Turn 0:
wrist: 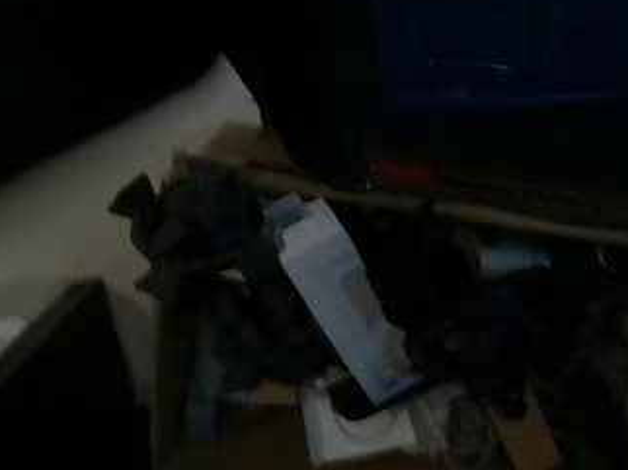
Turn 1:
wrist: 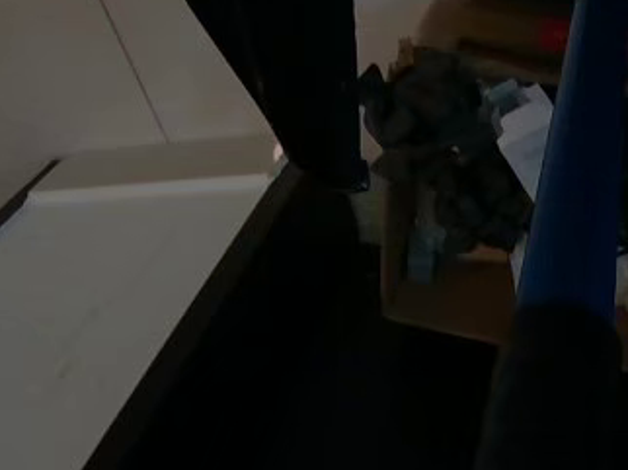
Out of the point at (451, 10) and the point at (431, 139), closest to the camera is the point at (431, 139).
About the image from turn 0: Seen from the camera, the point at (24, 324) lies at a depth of 0.629 m.
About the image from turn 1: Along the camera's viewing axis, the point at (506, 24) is 0.569 m out.
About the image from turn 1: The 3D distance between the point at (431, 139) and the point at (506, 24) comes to 0.126 m.
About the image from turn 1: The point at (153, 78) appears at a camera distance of 0.837 m.
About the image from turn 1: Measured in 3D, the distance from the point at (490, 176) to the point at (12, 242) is 0.524 m.
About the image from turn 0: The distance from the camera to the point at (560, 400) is 0.593 m.
